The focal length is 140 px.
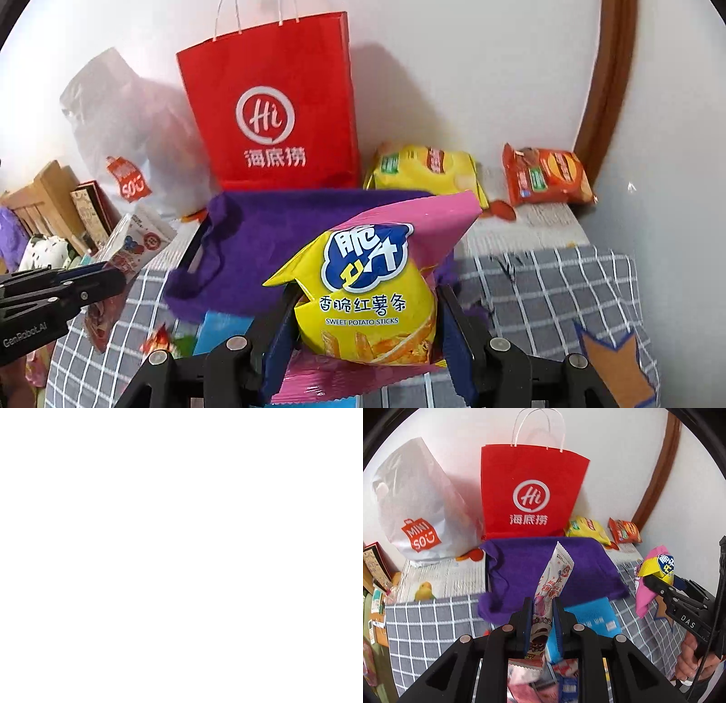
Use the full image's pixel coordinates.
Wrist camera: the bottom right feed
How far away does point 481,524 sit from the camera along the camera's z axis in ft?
1.227

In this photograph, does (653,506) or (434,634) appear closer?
(434,634)

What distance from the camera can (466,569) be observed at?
1.037 ft

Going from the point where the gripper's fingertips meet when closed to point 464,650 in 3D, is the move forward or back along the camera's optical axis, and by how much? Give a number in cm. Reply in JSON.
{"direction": "back", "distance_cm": 7.8}

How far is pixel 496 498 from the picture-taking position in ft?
0.893

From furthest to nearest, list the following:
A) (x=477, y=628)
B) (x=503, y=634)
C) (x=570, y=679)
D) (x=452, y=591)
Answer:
(x=452, y=591)
(x=477, y=628)
(x=570, y=679)
(x=503, y=634)

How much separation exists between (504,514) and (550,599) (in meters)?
0.270

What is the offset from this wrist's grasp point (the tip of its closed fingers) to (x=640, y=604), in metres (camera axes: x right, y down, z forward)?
(0.141, 0.020, 0.026)

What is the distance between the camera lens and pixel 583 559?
0.402 metres

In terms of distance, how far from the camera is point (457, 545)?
0.982 ft

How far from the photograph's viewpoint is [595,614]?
23.6 centimetres

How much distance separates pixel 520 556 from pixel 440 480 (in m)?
0.276

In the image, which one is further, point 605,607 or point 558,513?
point 558,513

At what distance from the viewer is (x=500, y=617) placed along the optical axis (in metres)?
0.227

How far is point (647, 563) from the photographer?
0.514 feet

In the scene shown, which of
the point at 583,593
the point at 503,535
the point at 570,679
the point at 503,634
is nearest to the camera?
the point at 503,634

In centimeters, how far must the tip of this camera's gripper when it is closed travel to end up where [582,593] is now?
22.2

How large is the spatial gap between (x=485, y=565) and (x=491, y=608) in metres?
0.105

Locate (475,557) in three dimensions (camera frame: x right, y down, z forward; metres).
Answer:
(-0.177, -0.023, 0.346)

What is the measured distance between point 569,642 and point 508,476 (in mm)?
295

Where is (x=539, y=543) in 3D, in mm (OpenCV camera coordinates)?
(-8, -63, 386)

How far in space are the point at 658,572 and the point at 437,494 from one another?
38.2 cm

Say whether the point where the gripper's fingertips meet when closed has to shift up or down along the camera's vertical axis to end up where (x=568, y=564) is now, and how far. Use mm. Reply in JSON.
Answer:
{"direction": "up", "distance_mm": 36}

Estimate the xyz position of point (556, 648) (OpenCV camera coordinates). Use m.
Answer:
(0.023, 0.130, 0.190)

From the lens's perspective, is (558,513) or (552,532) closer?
(558,513)

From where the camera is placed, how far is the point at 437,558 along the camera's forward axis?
0.965ft

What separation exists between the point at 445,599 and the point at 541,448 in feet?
1.207
